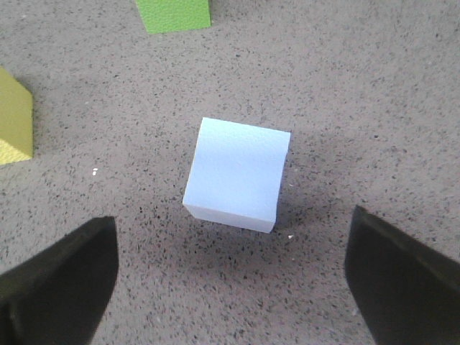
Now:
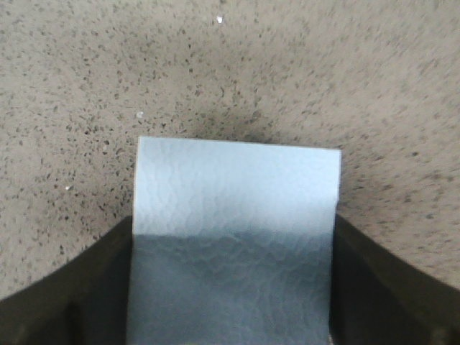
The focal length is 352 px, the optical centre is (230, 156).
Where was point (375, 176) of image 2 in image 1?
[349, 151]
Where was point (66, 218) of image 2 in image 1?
[143, 188]
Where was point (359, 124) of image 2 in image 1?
[334, 119]
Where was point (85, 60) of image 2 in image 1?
[154, 94]
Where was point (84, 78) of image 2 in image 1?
[153, 104]
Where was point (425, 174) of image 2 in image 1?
[385, 148]
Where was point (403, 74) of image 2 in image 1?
[361, 85]
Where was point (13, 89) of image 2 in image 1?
[111, 114]
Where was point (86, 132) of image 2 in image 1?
[155, 136]
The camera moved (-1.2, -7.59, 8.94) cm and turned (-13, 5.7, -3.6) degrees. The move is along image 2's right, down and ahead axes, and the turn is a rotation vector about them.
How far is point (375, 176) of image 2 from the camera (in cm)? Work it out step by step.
Same point in image 1: (349, 151)
Lens distortion: small
Corrected for the turn = (349, 151) rotated by (13, -5.7, 3.6) degrees = (316, 77)
Shift in y = 77 - 176 = -99 px
Pixels from centre = 77 - 156 = -79 px
Depth = (focal length * move down - pixels from centre * move ahead) / shift = (352 * (-7.59) - (-79) * 8.94) / (-99) = (-2671.68 - (-706.26)) / (-99) = -1965.42 / (-99) = 19.9 cm
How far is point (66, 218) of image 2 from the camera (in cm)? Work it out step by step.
Same point in image 1: (143, 188)
Lens distortion: small
Corrected for the turn = (143, 188) rotated by (13, -5.7, 3.6) degrees = (105, 101)
Shift in y = 101 - 218 = -117 px
Pixels from centre = 101 - 156 = -55 px
Depth = (focal length * move down - pixels from centre * move ahead) / shift = (352 * (-7.59) - (-55) * 8.94) / (-117) = (-2671.68 - (-491.7)) / (-117) = -2179.98 / (-117) = 18.6 cm
